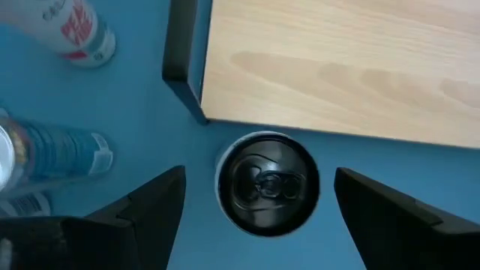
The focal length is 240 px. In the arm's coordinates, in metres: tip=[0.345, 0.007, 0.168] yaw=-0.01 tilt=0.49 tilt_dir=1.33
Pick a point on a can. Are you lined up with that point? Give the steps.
Can: at (62, 22)
Spot straight below the gripper: (238, 170)
Offset right in the image ≈ -0.139 m
Offset up in the image ≈ 0.113 m
Image right, in the arm's axes = (cos(yaw), sin(yaw)) = (cos(-0.01), sin(-0.01)) = (1.000, -0.010)
Image up, in the arm's axes = (-sin(yaw), cos(yaw)) = (0.010, 1.000)
Move = offset right × image right + offset up × image up = -0.139 × (1.000, -0.010) + 0.113 × (0.010, 1.000) = (-0.138, 0.114) m
Target = tip + move = (0.345, 0.007) + (-0.138, 0.114) = (0.207, 0.121) m
Length of the move = √((-0.138)² + 0.114²) = 0.179 m
Lined up (within 0.02 m)? 0.179 ≥ 0.02, so no
